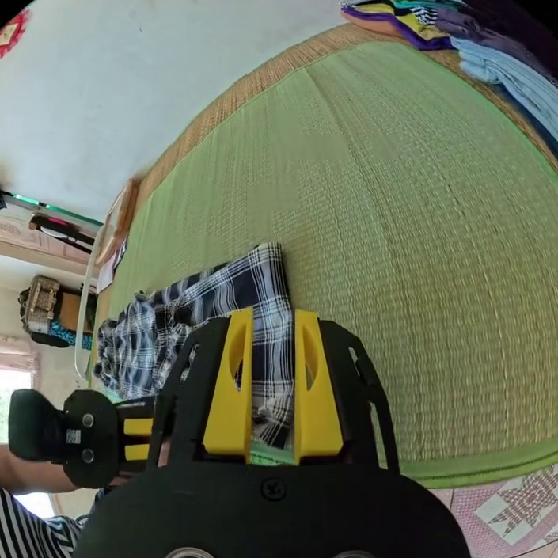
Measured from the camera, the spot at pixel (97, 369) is 0.575 meters away.
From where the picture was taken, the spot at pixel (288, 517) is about 0.031 meters away.
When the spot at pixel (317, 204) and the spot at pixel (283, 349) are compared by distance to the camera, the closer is the spot at pixel (283, 349).
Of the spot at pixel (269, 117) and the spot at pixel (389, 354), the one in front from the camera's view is the spot at pixel (389, 354).
